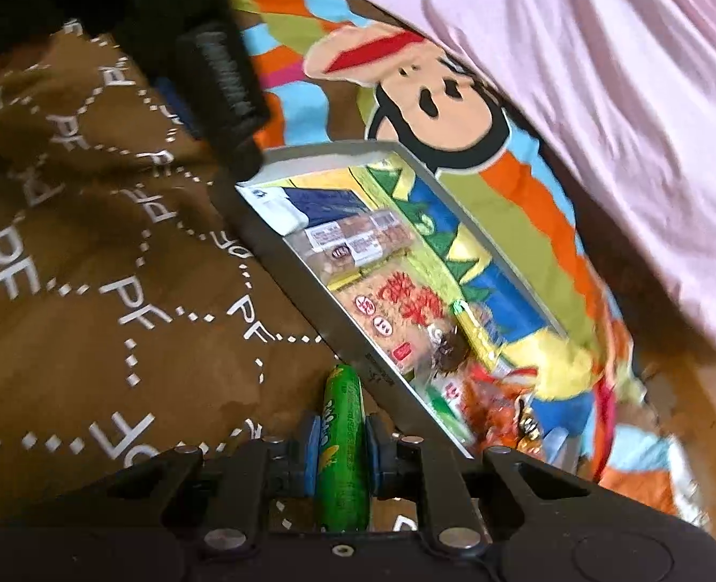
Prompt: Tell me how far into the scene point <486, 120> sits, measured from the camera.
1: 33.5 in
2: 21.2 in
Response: 2

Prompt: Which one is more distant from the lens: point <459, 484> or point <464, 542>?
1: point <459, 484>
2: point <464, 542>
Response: 1

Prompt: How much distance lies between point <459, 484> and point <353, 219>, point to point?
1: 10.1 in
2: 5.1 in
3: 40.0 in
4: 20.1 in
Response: 1

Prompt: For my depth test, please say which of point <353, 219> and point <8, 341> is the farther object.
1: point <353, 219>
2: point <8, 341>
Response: 1

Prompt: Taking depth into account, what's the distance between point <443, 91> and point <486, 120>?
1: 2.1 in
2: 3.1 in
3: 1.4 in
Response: 2

